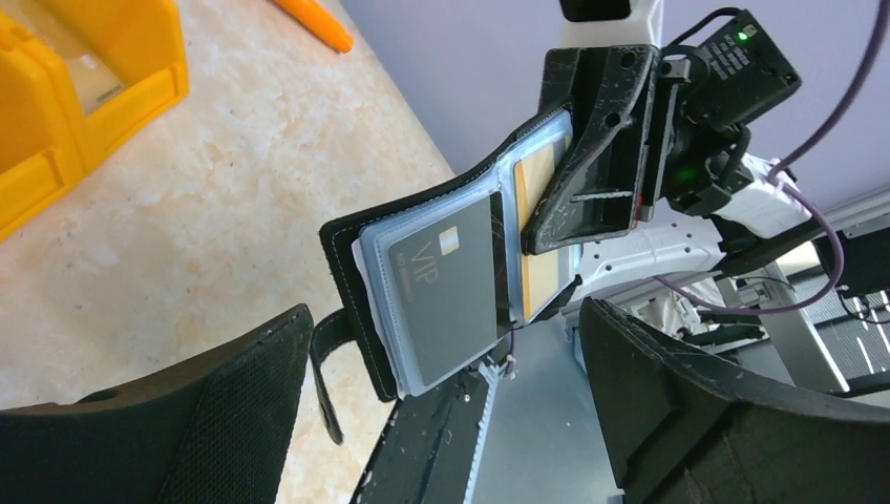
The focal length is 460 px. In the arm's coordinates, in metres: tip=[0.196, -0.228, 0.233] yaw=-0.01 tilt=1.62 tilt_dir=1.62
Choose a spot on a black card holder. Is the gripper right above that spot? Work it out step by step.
Black card holder: pixel (338, 233)
Where the gripper would land: (145, 464)
Error right in the picture ~ -0.033 m, ignoring height (the point only appears right of the landing spot because of the viewpoint)
Error up in the picture ~ 0.026 m
Picture right, in the arm's axes = (cos(yaw), sin(yaw)) = (cos(-0.01), sin(-0.01)) = (1.000, -0.010)
Picture up, in the arm's axes = (-sin(yaw), cos(yaw)) = (0.010, 1.000)
Move = error right * picture right + error up * picture up = -0.033 * (1.000, -0.010) + 0.026 * (0.010, 1.000) = (-0.033, 0.026) m
New position = tip + move = (0.196, -0.228) + (-0.033, 0.026) = (0.163, -0.202) m
Length of the move = sqrt((-0.033)**2 + 0.026**2) = 0.042 m
Lined up (within 0.02 m)? 0.042 >= 0.02, so no
